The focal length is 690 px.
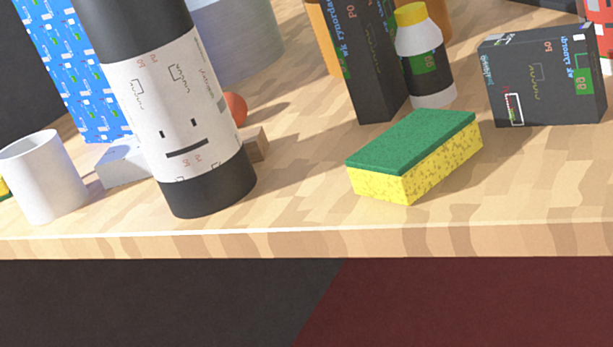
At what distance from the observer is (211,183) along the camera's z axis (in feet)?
2.019

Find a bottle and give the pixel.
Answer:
[423, 58]

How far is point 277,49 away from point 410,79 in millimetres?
403

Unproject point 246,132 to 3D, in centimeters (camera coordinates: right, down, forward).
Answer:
(-6.2, -4.2, 71.7)

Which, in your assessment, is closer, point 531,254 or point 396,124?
point 531,254

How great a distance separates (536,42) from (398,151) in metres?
0.133

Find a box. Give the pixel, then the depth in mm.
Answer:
[544,76], 540 mm

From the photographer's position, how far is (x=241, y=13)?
0.968m

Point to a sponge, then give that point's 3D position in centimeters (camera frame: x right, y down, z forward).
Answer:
(414, 155), at (8.1, -1.4, 52.0)

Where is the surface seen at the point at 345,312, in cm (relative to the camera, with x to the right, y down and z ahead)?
(9.7, 35.0, 174.5)

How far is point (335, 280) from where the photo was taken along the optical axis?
6.194ft

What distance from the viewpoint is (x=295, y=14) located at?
127.3 centimetres

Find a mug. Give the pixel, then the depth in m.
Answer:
(43, 177), 0.728 m

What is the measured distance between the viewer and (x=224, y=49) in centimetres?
97.1

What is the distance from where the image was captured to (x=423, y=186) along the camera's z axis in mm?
526

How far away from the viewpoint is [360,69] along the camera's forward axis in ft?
2.167

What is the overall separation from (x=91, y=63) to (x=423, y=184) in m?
0.509

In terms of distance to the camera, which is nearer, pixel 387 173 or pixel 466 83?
pixel 387 173

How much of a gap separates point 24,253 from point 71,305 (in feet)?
1.451

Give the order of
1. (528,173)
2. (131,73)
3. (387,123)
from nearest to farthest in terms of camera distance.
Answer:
(528,173) < (131,73) < (387,123)

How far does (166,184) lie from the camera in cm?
62.3
